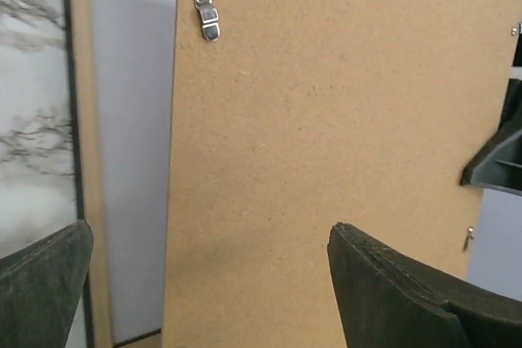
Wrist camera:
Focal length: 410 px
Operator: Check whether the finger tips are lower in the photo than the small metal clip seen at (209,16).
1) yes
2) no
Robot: 1
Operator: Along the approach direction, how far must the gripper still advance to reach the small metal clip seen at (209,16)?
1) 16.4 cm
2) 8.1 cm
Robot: 2
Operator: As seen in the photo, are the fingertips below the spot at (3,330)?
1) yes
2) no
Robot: 2
